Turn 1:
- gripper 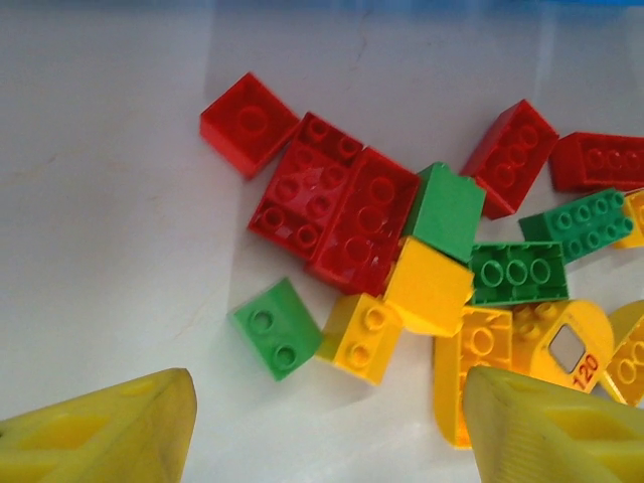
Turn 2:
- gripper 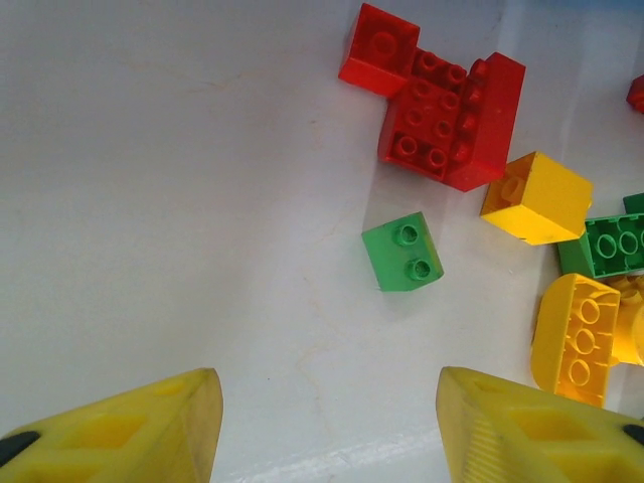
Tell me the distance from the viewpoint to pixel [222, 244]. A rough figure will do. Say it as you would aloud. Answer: one hundred eighty millimetres
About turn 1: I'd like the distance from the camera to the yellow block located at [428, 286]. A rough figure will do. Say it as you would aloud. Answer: one hundred seventy-five millimetres
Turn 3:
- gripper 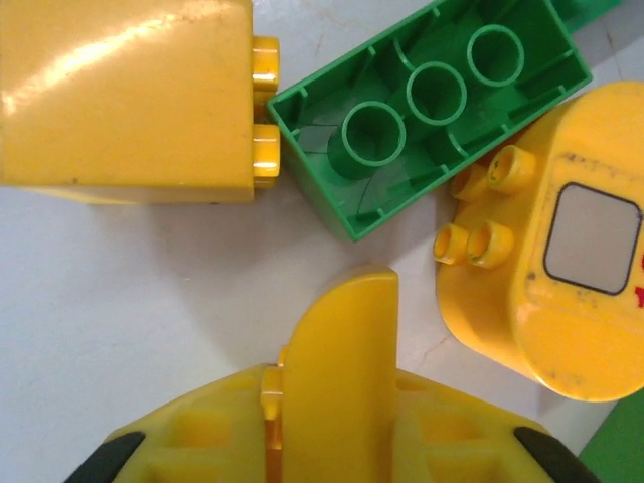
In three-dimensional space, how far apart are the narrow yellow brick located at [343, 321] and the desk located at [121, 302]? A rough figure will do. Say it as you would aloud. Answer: fifty-three millimetres
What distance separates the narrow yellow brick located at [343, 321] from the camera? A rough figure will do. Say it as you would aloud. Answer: seventy-two millimetres
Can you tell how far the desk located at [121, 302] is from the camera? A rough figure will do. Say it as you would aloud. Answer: ninety millimetres
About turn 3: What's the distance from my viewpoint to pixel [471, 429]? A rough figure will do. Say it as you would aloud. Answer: sixty-seven millimetres
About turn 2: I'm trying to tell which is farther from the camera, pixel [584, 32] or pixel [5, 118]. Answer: pixel [584, 32]
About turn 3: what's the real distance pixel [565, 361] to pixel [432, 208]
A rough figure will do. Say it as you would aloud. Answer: forty-five millimetres
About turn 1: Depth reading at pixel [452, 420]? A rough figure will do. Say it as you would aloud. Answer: one hundred eighty-four millimetres
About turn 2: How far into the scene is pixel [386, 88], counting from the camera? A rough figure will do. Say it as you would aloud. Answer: two hundred millimetres
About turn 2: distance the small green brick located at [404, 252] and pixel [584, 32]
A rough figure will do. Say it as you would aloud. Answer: two hundred seventeen millimetres
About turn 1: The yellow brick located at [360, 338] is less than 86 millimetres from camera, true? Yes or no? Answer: no
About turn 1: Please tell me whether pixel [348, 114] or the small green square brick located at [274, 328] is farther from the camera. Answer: pixel [348, 114]
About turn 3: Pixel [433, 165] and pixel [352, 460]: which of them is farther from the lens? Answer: pixel [433, 165]
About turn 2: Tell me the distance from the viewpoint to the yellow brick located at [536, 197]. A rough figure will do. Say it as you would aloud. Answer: one hundred ninety-one millimetres
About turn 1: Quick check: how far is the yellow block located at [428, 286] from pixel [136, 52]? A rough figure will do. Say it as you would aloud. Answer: one hundred seventy-one millimetres
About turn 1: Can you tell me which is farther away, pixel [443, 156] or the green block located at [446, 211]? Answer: pixel [443, 156]
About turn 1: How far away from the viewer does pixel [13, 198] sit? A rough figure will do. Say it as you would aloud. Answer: one hundred fifty-six millimetres
